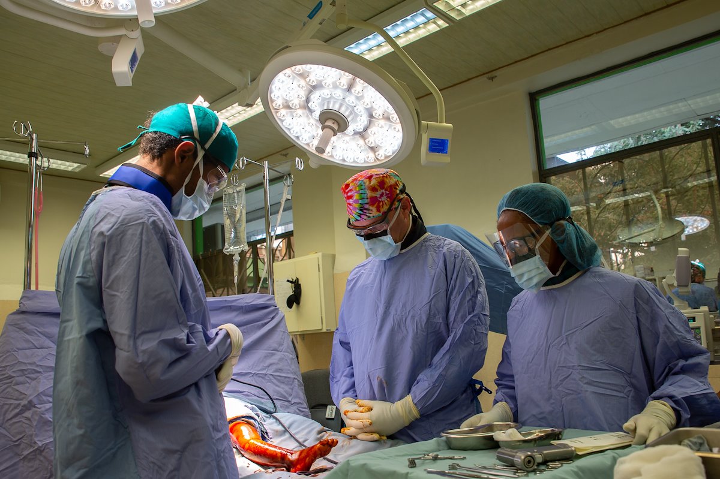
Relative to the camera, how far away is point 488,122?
482 cm

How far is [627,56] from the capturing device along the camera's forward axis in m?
4.28

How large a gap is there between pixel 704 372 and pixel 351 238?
4266 mm

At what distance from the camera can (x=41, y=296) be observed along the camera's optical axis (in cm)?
215

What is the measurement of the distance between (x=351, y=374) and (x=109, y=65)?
11.5ft

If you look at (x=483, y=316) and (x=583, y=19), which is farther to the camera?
(x=583, y=19)

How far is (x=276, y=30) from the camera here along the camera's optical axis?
4.03 metres

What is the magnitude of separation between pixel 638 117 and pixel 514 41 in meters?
1.13

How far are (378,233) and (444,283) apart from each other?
0.98ft

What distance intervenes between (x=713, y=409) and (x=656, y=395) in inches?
4.6

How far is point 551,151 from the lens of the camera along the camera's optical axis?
4684mm

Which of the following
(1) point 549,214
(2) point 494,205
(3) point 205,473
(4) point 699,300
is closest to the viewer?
(3) point 205,473

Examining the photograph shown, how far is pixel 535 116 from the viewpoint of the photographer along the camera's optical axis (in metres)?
4.76

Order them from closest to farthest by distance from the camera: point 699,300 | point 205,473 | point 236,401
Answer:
point 205,473 < point 236,401 < point 699,300

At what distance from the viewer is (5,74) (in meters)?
4.45

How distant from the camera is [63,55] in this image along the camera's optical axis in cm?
417

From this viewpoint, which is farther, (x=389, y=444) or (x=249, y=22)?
(x=249, y=22)

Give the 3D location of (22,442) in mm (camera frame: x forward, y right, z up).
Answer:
(1915, -1162, -698)

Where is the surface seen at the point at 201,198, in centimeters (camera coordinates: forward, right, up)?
(167, -48, 12)

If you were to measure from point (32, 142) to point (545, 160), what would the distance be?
3.72m

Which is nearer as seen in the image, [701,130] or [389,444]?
[389,444]

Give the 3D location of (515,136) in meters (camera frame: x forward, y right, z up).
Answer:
(4.64, 1.29, 0.86)

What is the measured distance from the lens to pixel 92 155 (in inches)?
246
